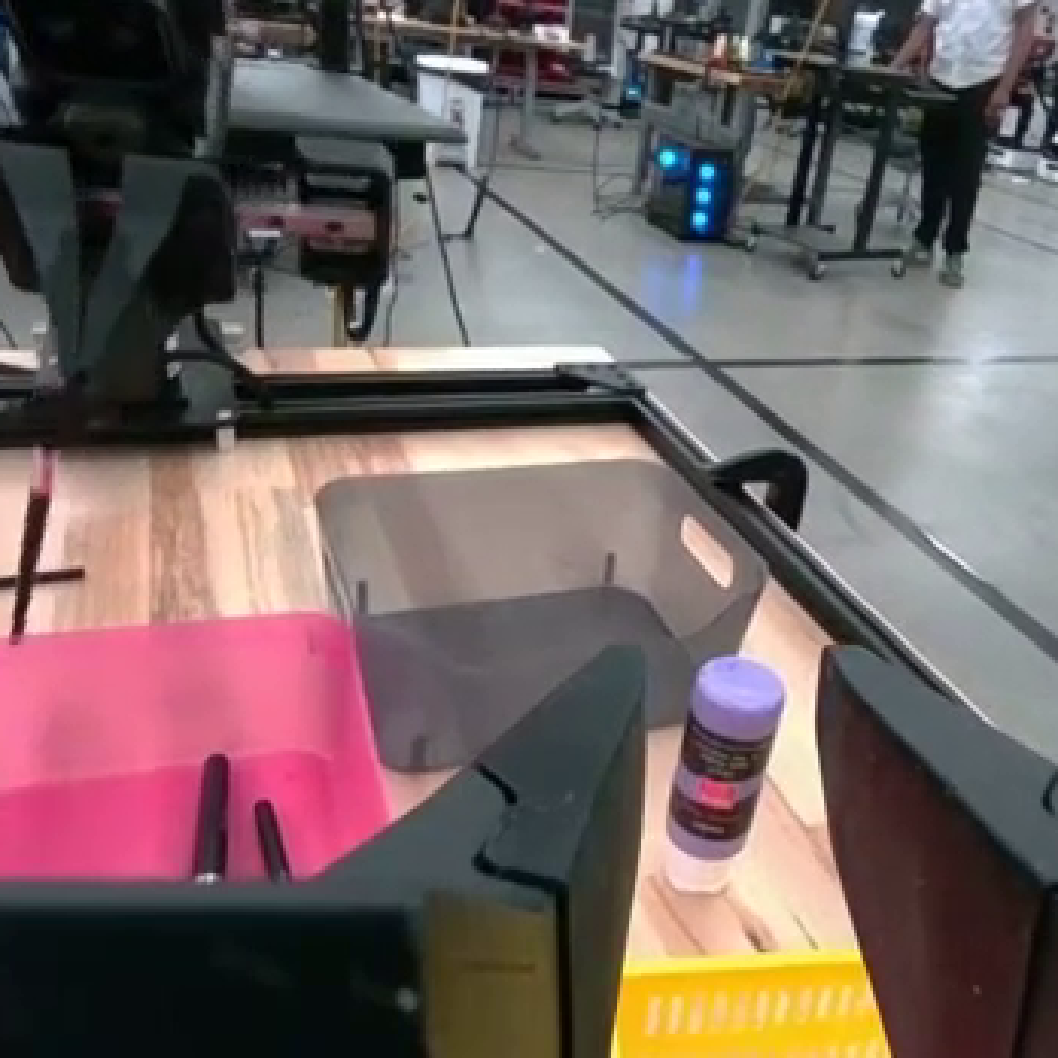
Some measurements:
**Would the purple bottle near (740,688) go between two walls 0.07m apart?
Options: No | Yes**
Yes

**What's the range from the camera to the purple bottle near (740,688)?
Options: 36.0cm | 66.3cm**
36.0cm

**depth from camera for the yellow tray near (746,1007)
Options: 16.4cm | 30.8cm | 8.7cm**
30.8cm

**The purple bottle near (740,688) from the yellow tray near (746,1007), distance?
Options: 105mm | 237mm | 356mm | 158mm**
105mm

